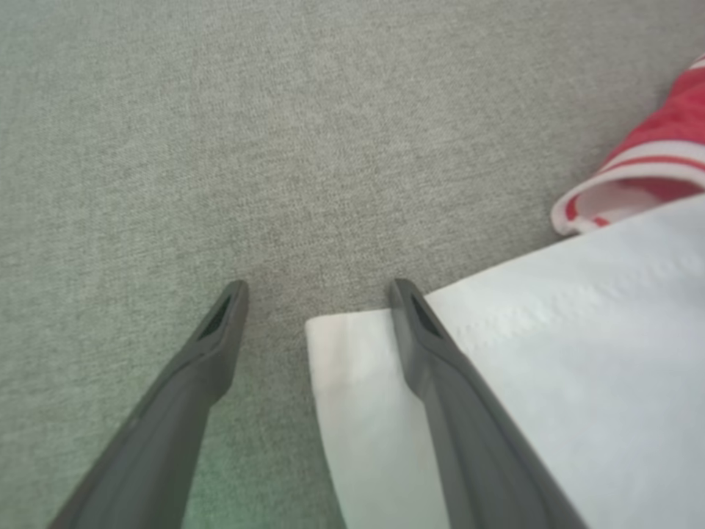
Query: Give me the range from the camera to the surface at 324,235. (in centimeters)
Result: approx. 10.6cm
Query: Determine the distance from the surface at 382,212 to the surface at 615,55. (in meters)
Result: approx. 0.108m
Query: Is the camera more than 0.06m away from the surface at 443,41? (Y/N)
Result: Y
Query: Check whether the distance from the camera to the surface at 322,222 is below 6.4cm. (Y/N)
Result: N
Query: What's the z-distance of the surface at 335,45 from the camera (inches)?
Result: approx. 5.2in
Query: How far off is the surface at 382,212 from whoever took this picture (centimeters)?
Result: approx. 10.9cm
